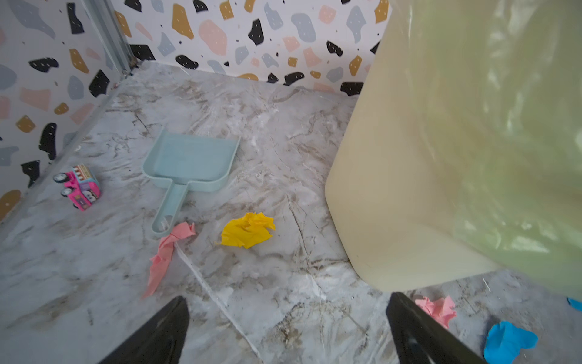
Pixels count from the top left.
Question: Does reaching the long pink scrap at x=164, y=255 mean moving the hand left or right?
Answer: left

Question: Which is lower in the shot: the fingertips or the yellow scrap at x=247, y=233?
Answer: the fingertips

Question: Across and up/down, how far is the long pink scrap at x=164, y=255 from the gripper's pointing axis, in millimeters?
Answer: left 141 millimeters and down 80 millimeters

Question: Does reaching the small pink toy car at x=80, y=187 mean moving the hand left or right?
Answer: left

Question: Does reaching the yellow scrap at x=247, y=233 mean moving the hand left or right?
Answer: left

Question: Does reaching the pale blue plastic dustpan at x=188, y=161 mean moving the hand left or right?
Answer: left

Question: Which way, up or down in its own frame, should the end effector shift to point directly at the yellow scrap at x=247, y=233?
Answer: down

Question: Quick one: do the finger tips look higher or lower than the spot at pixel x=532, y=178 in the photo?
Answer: lower

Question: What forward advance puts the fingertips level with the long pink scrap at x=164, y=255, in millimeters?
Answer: approx. 122 millimeters

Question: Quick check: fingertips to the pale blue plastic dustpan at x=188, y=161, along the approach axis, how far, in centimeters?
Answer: approx. 25.3 centimeters

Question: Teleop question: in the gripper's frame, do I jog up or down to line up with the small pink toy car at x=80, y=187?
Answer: down

